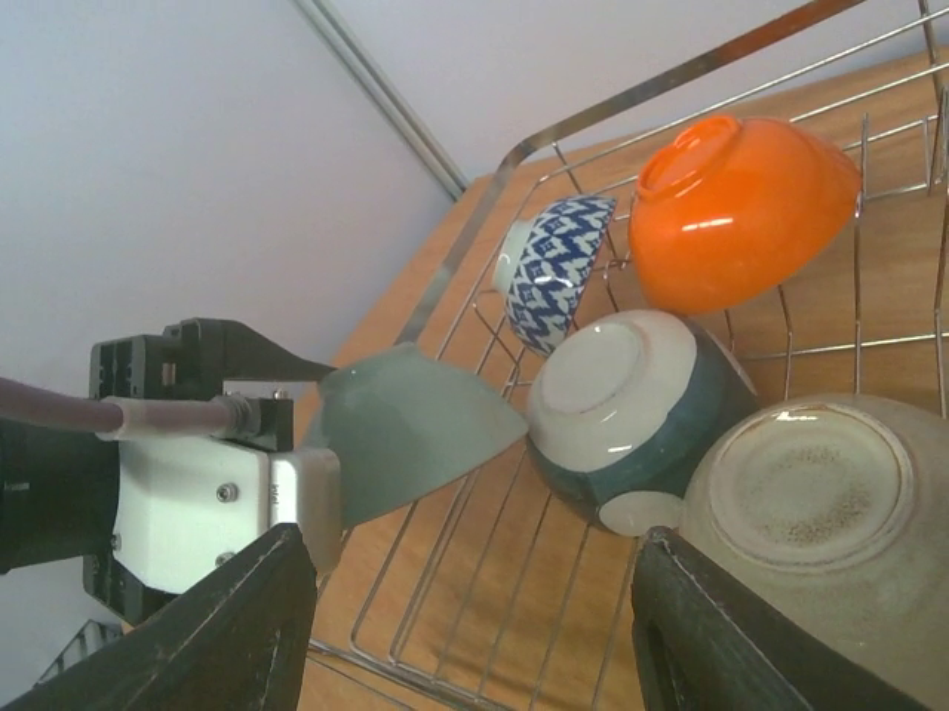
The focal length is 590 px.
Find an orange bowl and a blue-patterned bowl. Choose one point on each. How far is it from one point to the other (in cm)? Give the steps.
Orange bowl: pixel (742, 193), depth ≈ 25.8 cm
Blue-patterned bowl: pixel (556, 267), depth ≈ 33.6 cm
Offset across the image ≈ 7.5 cm
Depth offset = 33.6 − 25.8 = 7.8 cm
Total distance = √(offset across the image² + depth offset²) = √(7.5² + 7.8²) = 10.8 cm
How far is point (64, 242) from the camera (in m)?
0.606
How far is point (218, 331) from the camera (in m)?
0.223
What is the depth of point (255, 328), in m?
0.732
